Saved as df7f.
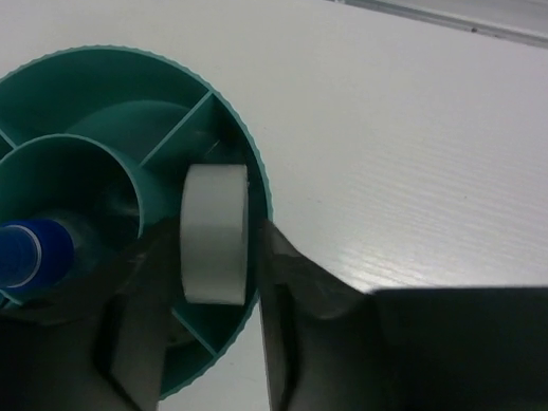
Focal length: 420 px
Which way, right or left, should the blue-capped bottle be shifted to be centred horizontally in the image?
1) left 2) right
2
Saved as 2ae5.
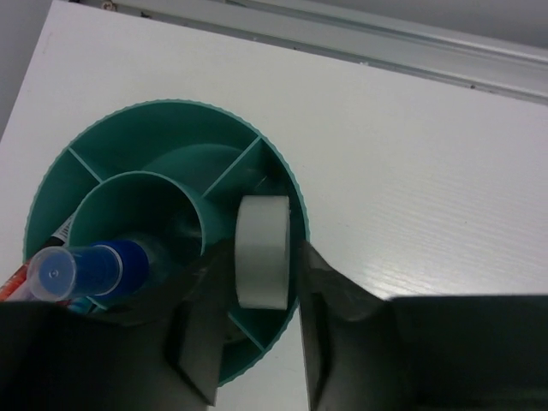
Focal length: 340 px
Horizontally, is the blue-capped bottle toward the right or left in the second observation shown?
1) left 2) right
1
